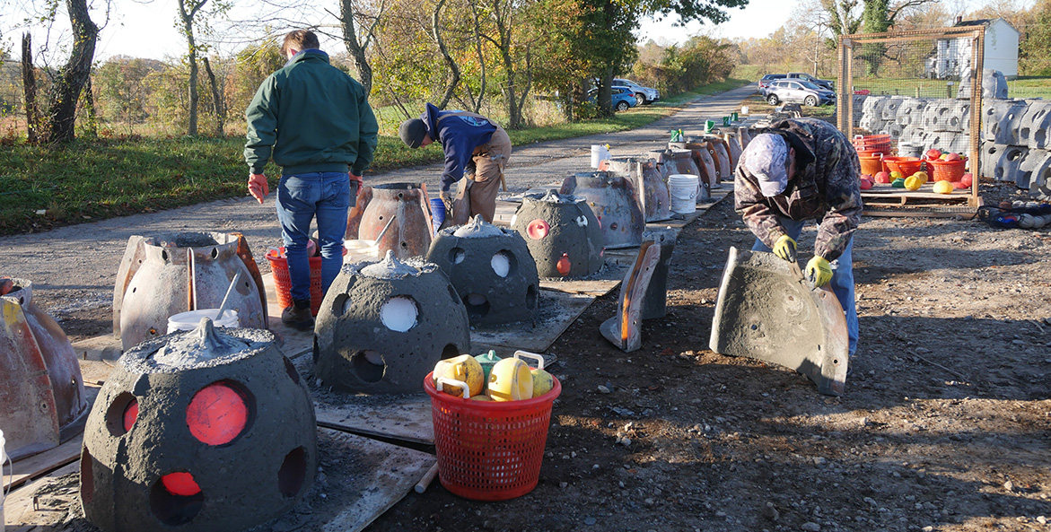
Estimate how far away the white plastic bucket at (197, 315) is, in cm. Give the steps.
Edge pixels: (167, 323), (238, 317)
Real size ≈ 36.7 cm
Apparent size = sqrt((238 - 167)^2 + (323 - 317)^2) = 71 px
Focal length ≈ 730 px
Depth = focal length * real size / apparent size = 730 * 36.7 / 71 = 377.3 cm
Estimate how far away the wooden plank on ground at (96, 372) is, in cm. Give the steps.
Edge pixels: (79, 367), (114, 367)
Real size ≈ 21.0 cm
Apparent size = 114 - 79 = 35 px
Depth = focal length * real size / apparent size = 730 * 21.0 / 35 = 438.0 cm
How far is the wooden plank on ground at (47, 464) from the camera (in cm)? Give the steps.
Edge pixels: (3, 479), (81, 444)
Real size ≈ 39.3 cm
Apparent size = sqrt((81 - 3)^2 + (479 - 444)^2) = 85 px
Depth = focal length * real size / apparent size = 730 * 39.3 / 85 = 337.5 cm
